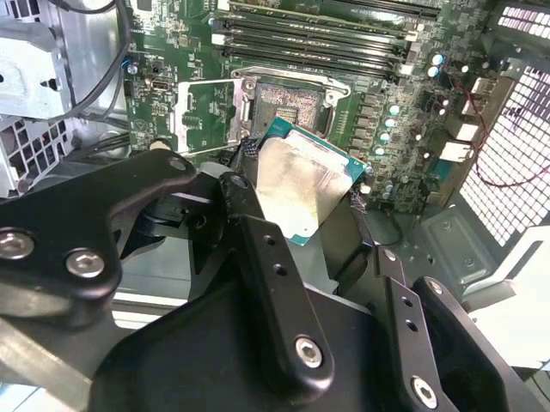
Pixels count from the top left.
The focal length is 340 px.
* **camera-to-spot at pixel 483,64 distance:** 10 in.
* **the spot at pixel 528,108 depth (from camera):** 9 in.
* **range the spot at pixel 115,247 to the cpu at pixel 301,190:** 4 in.
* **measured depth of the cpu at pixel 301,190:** 6 in.
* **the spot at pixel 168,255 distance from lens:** 11 in.
